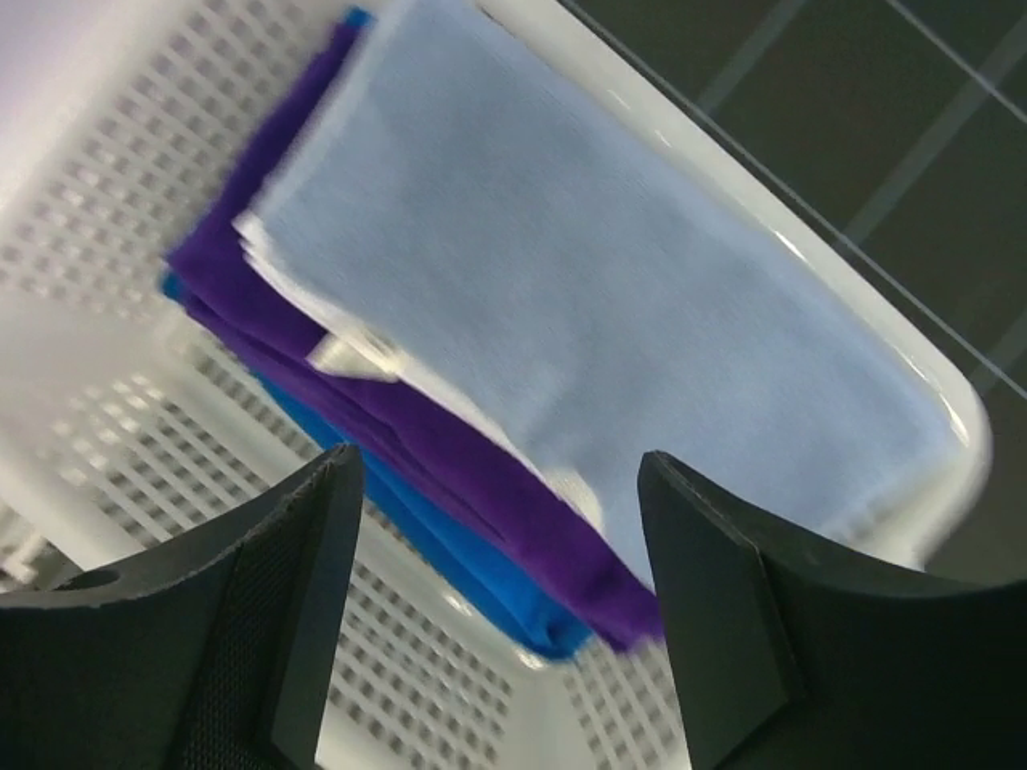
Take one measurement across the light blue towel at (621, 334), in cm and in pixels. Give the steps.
Actual size: about 25.1 cm
Edge pixels: (339, 92), (850, 530)
Apparent size = sqrt((850 - 339)^2 + (530 - 92)^2) = 673 px
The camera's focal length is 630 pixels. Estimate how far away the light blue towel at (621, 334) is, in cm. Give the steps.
Distance from the camera = focal length * actual size / apparent size = 630 * 25.1 / 673 = 23.5 cm
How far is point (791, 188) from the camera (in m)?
0.329
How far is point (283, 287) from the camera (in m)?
0.267
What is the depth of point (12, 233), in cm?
23.2
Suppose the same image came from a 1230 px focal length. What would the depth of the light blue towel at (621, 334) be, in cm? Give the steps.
Distance from the camera = focal length * actual size / apparent size = 1230 * 25.1 / 673 = 45.9 cm
